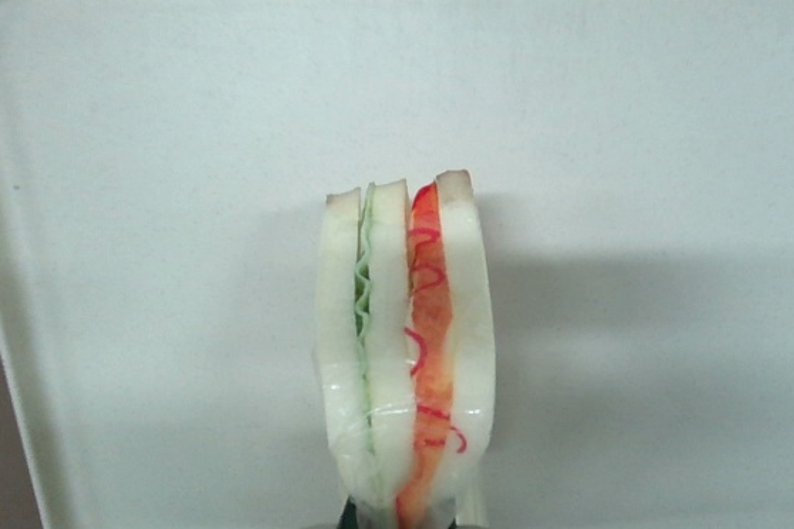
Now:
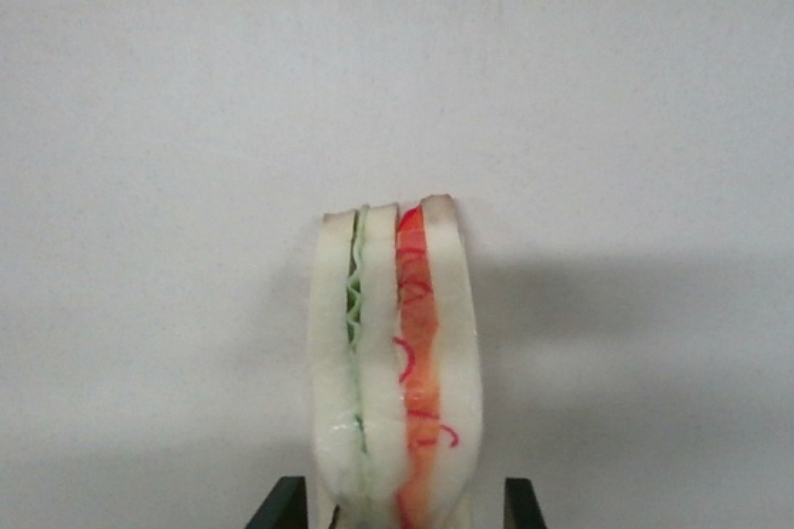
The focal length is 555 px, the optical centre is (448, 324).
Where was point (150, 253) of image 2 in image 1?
[255, 227]
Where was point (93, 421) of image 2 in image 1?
[193, 375]
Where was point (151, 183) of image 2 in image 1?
[261, 164]
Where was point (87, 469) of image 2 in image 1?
[185, 418]
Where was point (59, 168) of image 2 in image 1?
[182, 149]
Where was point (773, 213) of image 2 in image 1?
out of view
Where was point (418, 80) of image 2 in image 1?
[505, 82]
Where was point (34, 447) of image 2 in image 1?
[142, 395]
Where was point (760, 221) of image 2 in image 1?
out of view
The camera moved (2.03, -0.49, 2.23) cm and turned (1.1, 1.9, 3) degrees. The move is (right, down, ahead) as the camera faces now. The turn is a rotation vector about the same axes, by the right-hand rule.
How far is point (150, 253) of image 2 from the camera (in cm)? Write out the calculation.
Same point in image 1: (255, 227)
Lens distortion: small
Without the rotation = (255, 227) rotated by (-1.1, -1.9, -3) degrees = (230, 248)
Parallax in x = 230 - 150 = 80 px
Pixels from centre = 230 - 448 = -218 px
Depth = (focal length × move right - pixels from centre × move ahead) / parallax = (555 × 2.03 - (-218) × 2.23) / 80 = (1126.65 - (-486.14)) / 80 = 1612.79 / 80 = 20.2 cm
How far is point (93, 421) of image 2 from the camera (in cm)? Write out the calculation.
Same point in image 1: (193, 375)
Lens distortion: small
Without the rotation = (193, 375) rotated by (-1.1, -1.9, -3) degrees = (173, 401)
Parallax in x = 173 - 93 = 80 px
Pixels from centre = 173 - 448 = -275 px
Depth = (focal length × move right - pixels from centre × move ahead) / parallax = (555 × 2.03 - (-275) × 2.23) / 80 = (1126.65 - (-613.25)) / 80 = 1739.9 / 80 = 21.7 cm
